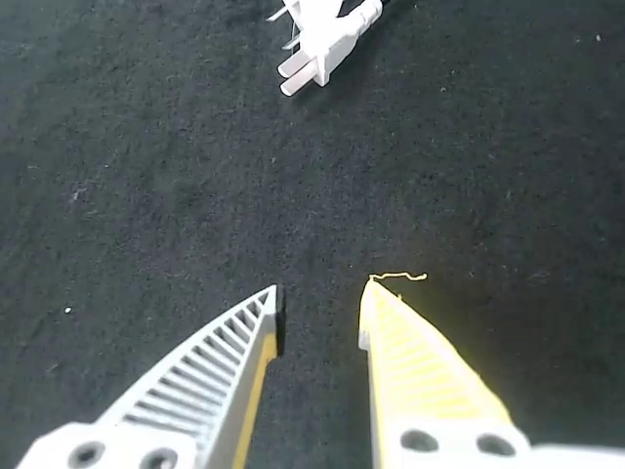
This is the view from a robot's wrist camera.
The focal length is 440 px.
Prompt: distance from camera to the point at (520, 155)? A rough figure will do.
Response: The point at (520, 155) sits about 16 centimeters away.

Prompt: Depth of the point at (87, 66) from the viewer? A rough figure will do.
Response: It's about 22 centimeters away.

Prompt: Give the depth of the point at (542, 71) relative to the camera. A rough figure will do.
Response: Roughly 17 centimeters from the viewpoint.

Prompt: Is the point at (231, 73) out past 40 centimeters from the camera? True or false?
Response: false

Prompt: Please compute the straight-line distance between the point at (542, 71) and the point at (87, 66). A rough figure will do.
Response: Somewhere around 20 centimeters.

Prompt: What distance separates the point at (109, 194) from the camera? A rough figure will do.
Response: 19 centimeters from the camera.

